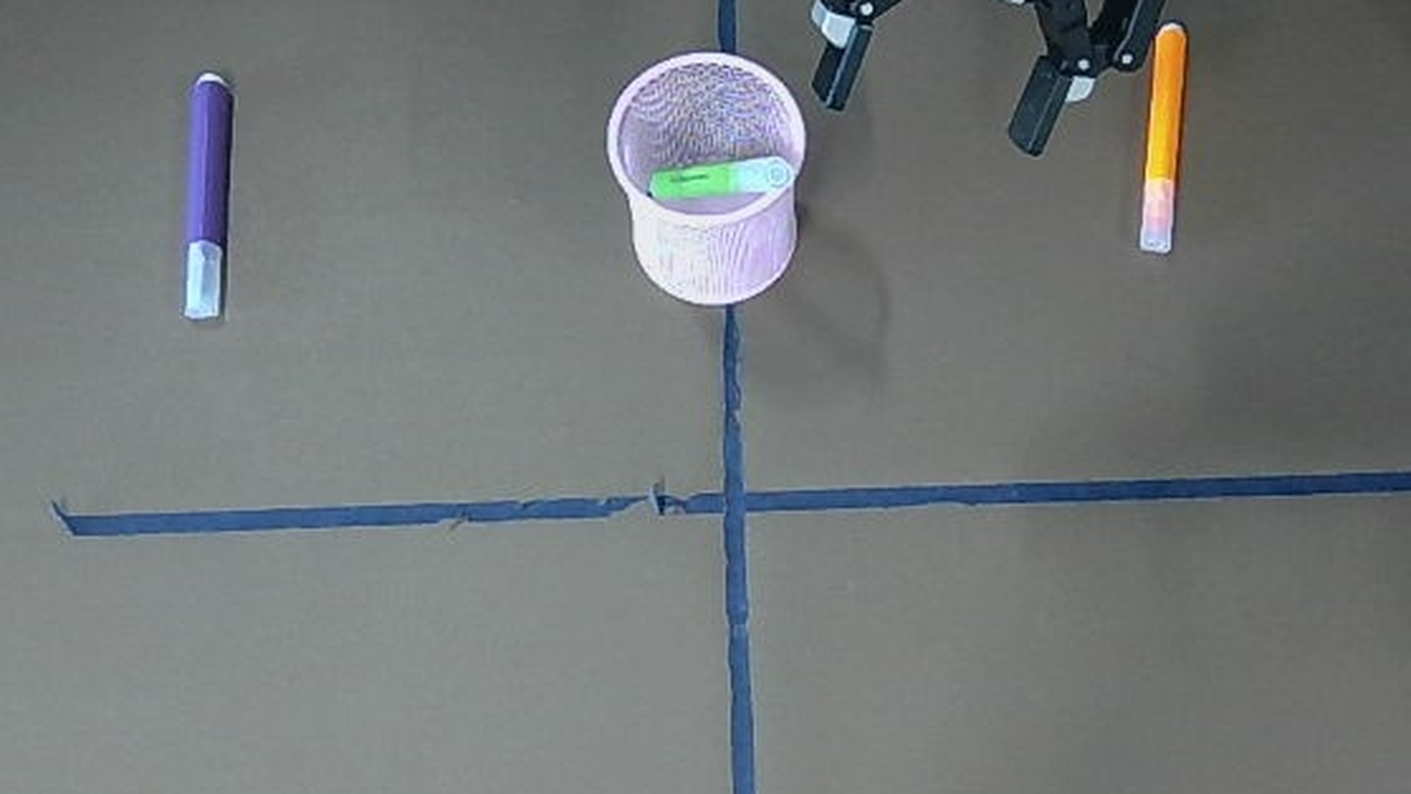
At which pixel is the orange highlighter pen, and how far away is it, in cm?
(1172, 56), 93.8 cm
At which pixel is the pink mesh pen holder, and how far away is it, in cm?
(704, 142), 89.6 cm
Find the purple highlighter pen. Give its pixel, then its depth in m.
(211, 97), 0.902 m
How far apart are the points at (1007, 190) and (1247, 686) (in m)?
0.28
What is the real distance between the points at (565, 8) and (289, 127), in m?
0.16
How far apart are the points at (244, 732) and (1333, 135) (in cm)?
61.6
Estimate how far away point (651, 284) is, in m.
0.88
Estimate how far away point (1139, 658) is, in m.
0.81
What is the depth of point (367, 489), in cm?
83.0
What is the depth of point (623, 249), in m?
0.89
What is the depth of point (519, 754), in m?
0.78
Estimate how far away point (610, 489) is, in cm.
83.3
